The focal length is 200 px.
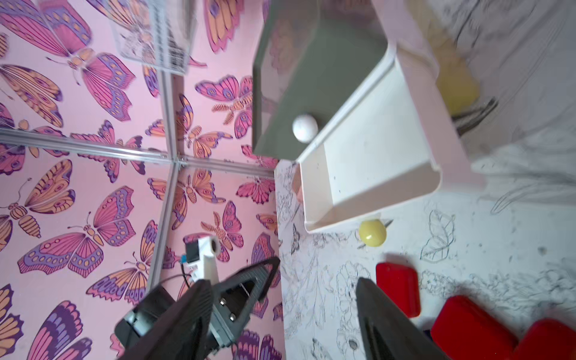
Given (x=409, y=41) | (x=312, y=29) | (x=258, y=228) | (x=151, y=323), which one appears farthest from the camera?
(x=258, y=228)

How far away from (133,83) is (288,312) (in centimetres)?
74.1

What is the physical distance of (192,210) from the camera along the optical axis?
2.477 ft

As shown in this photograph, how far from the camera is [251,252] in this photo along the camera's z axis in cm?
77.0

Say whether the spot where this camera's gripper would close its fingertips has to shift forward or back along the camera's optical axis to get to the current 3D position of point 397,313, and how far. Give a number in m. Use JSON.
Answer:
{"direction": "back", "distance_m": 0.025}

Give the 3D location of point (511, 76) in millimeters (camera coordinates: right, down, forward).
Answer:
(237, -96, 209)

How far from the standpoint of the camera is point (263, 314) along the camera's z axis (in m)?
0.694

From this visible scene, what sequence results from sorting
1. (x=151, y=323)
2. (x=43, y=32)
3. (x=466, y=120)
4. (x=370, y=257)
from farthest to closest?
(x=43, y=32), (x=370, y=257), (x=151, y=323), (x=466, y=120)

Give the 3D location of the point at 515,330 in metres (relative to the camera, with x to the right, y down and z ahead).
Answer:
(0.218, 0.135, 0.190)

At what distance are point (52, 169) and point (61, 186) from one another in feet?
0.219

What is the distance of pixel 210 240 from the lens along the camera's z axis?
1.056 feet

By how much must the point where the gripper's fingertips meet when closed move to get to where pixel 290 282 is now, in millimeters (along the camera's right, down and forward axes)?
(23, 256, 531)

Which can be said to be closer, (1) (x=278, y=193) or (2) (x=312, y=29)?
(2) (x=312, y=29)

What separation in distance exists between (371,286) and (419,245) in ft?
0.817

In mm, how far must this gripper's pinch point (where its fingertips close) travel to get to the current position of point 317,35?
170

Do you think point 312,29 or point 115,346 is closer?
point 312,29

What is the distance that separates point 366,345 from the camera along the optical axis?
0.087 m

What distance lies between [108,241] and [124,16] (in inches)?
22.86

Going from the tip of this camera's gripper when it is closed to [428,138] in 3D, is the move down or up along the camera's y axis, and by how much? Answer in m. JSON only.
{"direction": "up", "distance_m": 0.077}

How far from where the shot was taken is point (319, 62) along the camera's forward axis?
180mm

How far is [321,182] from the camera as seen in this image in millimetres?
339

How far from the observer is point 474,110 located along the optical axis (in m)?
0.235

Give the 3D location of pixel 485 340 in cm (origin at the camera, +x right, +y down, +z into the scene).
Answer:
(19.0, 14.4, 19.0)

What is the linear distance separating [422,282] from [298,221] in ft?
1.214

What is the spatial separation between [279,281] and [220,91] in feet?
2.096

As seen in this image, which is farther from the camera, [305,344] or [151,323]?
[305,344]

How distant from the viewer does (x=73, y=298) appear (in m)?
0.549
